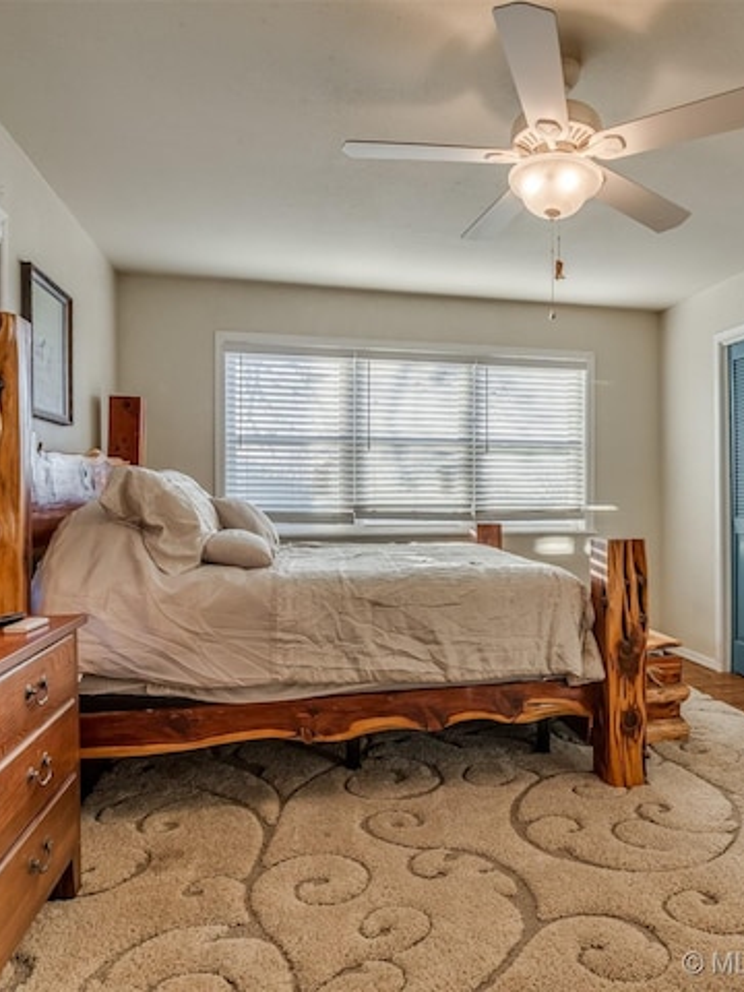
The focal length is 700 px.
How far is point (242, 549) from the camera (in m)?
2.43
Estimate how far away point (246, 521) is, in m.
3.08
